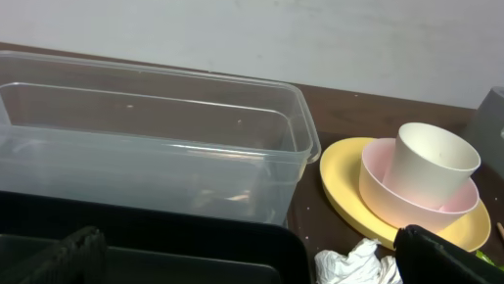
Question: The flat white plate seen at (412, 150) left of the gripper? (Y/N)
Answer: not found

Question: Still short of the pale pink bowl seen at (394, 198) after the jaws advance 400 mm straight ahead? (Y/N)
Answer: N

